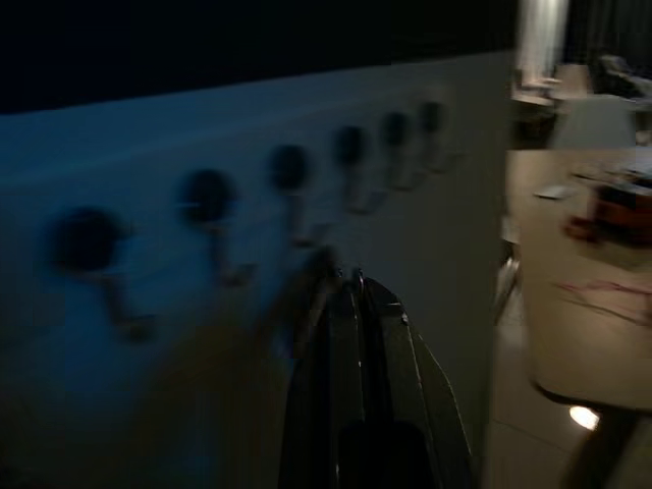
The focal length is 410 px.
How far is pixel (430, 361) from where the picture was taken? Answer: 7.9cm
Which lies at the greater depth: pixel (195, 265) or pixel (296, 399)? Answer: Pixel (195, 265)
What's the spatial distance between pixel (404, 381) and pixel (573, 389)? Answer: 43.8cm
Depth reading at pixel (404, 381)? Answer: 7.3cm
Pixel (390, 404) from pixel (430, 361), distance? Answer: 1.4cm
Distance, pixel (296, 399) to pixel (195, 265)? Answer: 5.8cm
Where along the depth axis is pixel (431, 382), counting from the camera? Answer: 7.4cm
